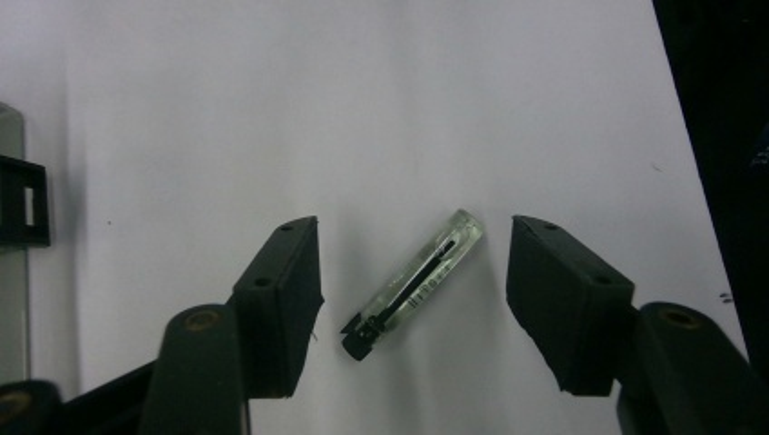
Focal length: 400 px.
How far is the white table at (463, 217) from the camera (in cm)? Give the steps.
True span ≈ 20.4 cm
Opposite edges: (55, 217), (708, 217)
Apparent span = 708 - 55 = 653 px
Distance from the camera = focal length · true span / apparent span = 400 · 20.4 / 653 = 12.5 cm
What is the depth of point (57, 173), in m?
0.13
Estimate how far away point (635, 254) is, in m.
0.11
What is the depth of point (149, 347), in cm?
12.0
